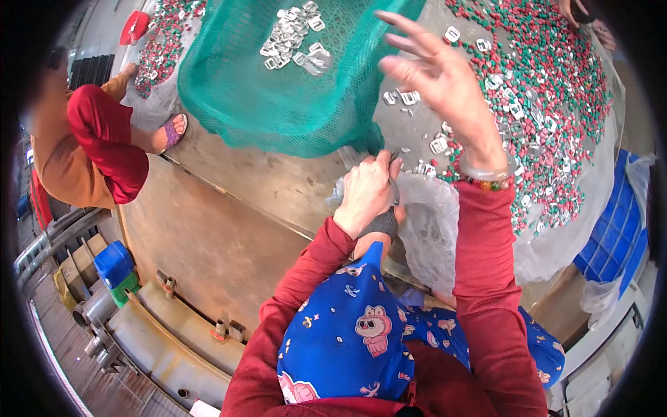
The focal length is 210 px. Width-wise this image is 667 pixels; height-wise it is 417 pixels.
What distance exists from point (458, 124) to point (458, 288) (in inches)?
8.52

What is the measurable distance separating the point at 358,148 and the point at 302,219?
9.68 inches

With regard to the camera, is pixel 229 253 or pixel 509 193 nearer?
pixel 509 193

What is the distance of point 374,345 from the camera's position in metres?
0.149

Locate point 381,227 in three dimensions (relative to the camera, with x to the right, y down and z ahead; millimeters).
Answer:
(93, 33, 454)

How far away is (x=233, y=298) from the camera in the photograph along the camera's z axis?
1003mm

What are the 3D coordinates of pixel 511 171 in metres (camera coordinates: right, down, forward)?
(0.168, -0.040, 0.154)

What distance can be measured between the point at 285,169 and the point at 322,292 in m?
0.346

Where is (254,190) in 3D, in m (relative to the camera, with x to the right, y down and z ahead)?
(-0.224, -0.060, 0.543)

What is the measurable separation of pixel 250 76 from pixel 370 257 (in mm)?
453

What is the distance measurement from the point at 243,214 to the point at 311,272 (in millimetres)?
568

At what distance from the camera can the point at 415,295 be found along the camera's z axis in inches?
22.58

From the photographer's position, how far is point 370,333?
6.35 inches

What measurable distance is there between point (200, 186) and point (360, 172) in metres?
0.737

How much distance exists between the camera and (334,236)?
29.3 cm

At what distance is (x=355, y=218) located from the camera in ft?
0.975

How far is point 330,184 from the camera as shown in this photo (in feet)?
1.656

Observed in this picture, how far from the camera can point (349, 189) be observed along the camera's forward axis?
32.2cm

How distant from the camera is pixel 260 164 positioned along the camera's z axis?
0.504 m
